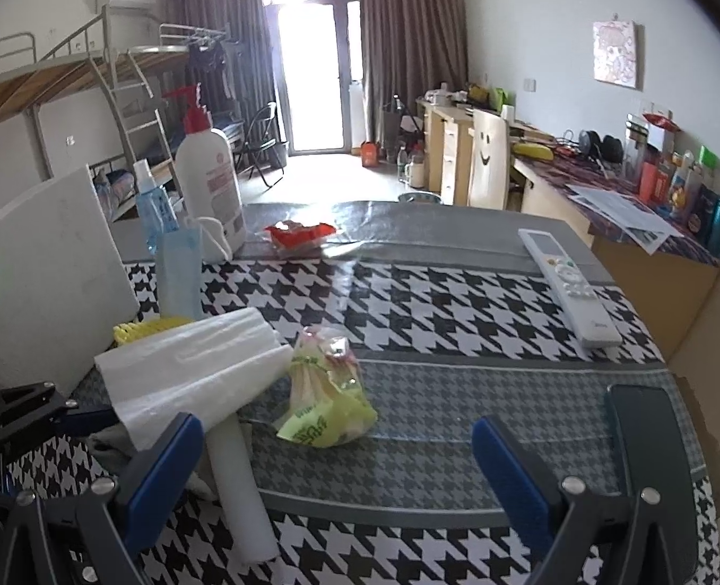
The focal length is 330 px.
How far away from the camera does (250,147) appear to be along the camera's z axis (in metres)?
2.67

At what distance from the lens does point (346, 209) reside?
439 millimetres

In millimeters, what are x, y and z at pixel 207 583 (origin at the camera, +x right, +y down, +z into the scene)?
(-75, 146, 100)

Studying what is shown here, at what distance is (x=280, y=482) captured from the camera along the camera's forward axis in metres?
0.15

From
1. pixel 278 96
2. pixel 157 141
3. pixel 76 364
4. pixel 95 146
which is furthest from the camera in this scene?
pixel 278 96

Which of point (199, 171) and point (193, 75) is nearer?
point (199, 171)

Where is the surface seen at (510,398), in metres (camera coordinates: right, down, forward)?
(0.104, 0.069, 0.196)

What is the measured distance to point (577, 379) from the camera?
0.670 feet

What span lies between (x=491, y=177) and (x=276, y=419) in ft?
3.33

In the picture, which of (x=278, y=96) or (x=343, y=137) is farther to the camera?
(x=343, y=137)

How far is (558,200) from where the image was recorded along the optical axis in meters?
0.57

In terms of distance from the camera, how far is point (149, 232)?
35.6 centimetres

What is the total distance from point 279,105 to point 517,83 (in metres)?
2.59

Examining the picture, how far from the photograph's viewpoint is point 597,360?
0.714 feet

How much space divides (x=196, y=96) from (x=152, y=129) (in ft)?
11.64

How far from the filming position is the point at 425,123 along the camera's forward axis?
2587 mm

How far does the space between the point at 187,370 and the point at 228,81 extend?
3618 millimetres

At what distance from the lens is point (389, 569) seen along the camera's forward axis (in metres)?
0.12

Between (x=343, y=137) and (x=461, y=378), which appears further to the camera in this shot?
(x=343, y=137)

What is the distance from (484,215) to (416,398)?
0.32 m

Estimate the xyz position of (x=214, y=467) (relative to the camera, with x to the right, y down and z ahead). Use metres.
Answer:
(-0.077, 0.092, 0.141)

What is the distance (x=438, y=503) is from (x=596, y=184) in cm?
87.0

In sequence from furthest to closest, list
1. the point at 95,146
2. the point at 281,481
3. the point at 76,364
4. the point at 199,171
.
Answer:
the point at 95,146
the point at 199,171
the point at 76,364
the point at 281,481
